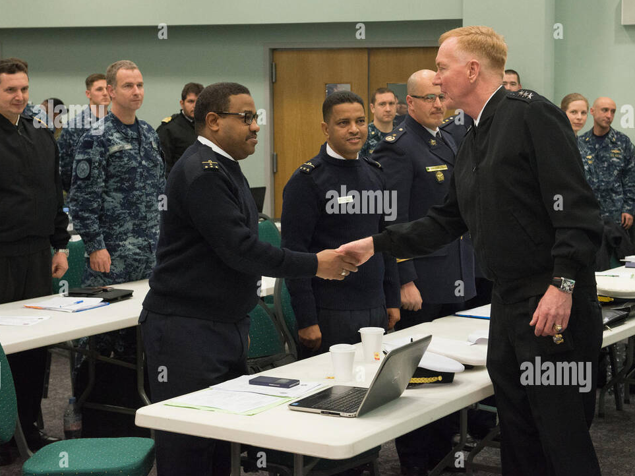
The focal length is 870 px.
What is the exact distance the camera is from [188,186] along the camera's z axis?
2.53 metres

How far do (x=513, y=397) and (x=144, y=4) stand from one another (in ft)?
21.7

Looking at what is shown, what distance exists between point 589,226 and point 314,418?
865 mm

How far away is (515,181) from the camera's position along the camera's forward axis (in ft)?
7.70

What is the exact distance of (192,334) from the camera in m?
2.56

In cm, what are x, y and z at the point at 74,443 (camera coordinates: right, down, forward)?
(-80, 68, 293)

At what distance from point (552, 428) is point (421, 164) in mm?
1647

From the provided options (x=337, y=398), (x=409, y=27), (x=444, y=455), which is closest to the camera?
(x=337, y=398)

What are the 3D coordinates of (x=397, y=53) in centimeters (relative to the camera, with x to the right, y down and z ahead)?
(72, -167, 785)

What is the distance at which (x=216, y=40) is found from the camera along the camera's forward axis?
8.20 meters

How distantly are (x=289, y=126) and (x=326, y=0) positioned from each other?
1223 mm

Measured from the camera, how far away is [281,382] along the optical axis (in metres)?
2.46

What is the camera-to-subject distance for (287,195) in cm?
317

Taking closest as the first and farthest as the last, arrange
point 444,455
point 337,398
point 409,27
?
point 337,398 → point 444,455 → point 409,27

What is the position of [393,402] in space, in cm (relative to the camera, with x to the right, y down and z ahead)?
(20, 44, 231)

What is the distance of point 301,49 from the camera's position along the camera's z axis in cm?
809

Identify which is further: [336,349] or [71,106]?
[71,106]

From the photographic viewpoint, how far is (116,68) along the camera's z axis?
4.21m

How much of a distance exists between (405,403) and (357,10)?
583cm

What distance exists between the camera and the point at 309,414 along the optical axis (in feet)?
7.27

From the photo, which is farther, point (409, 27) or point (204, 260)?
point (409, 27)

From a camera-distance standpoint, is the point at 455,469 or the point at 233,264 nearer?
the point at 233,264

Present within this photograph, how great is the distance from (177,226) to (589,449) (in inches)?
52.2
